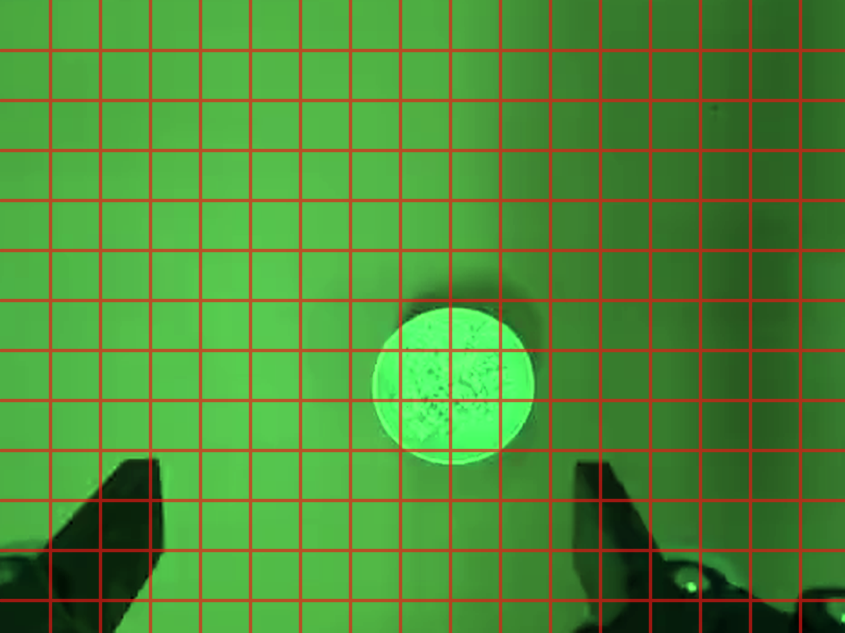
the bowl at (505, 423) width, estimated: 138 mm
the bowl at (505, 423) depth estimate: 612 mm
